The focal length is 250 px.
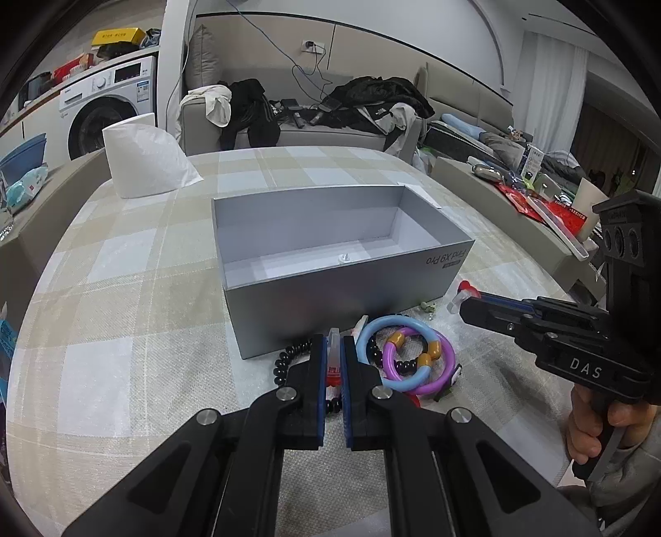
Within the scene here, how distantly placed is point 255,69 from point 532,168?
5.400ft

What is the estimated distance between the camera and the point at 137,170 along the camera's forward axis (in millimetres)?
262

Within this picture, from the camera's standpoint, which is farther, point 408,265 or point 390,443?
point 408,265

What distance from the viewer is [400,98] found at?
1191 millimetres

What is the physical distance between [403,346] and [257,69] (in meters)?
1.826

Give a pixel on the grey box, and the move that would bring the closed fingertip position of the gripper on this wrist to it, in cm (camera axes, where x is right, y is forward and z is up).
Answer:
[289,306], offset (-2.1, 0.2, 2.2)

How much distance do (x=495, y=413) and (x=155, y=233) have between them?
0.358 metres

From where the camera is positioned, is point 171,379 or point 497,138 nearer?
point 171,379

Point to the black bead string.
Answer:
(289, 357)

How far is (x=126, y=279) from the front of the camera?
177mm

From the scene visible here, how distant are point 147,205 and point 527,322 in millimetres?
416

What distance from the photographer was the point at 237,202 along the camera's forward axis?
6.90 inches

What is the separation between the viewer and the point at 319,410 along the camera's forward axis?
0.244 ft

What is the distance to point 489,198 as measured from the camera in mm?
388

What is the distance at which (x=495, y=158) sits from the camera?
1367mm

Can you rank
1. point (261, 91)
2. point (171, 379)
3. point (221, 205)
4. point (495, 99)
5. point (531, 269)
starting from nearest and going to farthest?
point (171, 379) < point (221, 205) < point (531, 269) < point (261, 91) < point (495, 99)

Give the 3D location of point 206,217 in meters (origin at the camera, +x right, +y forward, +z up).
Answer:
(-0.143, 0.262, 0.075)

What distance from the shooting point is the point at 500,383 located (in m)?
0.157

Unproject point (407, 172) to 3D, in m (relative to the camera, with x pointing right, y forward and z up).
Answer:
(0.161, 0.483, 0.230)
